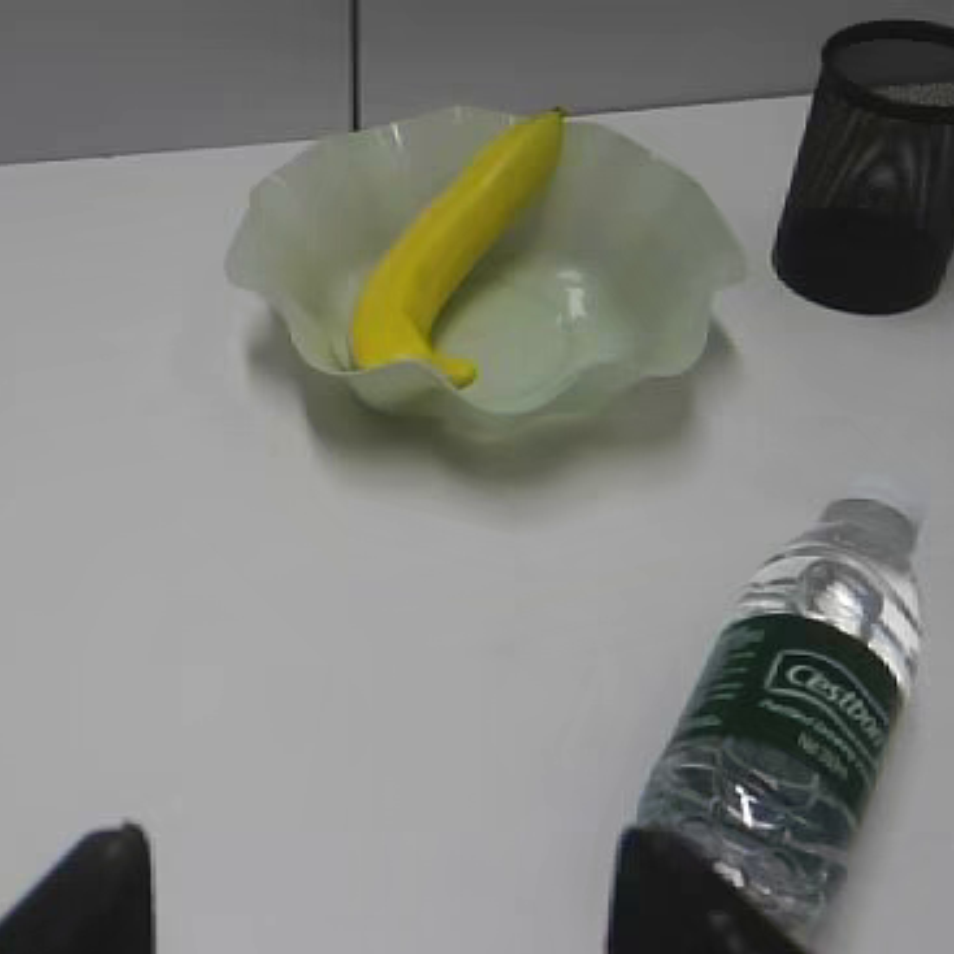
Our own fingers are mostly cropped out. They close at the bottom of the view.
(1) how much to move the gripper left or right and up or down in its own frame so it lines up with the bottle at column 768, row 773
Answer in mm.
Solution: Right 113 mm; down 107 mm.
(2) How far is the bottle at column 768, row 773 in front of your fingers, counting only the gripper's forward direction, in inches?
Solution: Roughly 8.4 in.
